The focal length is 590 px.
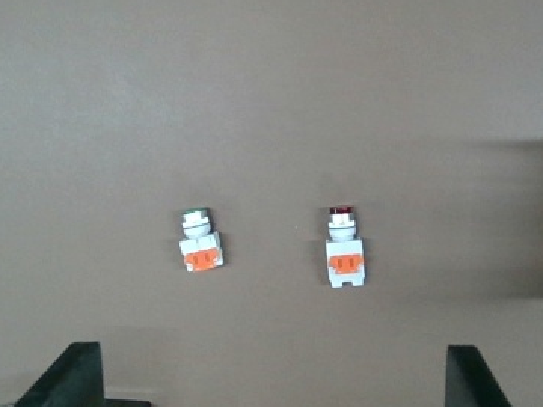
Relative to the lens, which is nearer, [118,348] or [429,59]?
[429,59]

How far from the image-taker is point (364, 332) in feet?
2.101

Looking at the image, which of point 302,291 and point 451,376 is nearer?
point 451,376

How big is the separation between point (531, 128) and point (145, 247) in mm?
436

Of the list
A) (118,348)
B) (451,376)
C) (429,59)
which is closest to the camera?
(451,376)

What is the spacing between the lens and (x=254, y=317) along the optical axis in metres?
0.645

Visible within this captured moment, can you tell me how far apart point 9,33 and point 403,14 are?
42.1 cm

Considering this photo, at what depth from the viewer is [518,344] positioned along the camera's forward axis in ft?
2.077

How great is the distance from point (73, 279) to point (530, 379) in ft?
1.665

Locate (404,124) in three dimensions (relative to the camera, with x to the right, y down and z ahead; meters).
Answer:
(0.144, -0.086, 0.617)

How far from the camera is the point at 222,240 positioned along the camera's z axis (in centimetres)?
63.8

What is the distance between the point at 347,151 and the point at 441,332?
0.222m

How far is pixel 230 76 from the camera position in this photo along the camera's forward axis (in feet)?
2.037

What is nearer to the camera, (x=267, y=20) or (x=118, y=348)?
(x=267, y=20)

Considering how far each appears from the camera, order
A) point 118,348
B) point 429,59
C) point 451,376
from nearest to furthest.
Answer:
1. point 451,376
2. point 429,59
3. point 118,348

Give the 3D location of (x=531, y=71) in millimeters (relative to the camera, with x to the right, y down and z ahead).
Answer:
(282, -143, 605)

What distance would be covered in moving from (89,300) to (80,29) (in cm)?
29.1

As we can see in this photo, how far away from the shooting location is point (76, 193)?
64.1cm

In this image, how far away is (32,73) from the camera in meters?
0.630

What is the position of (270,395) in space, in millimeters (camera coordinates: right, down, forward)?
(0, 207, 651)

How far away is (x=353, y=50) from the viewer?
612 mm

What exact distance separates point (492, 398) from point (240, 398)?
0.562 metres

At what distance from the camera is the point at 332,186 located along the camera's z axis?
62.7cm
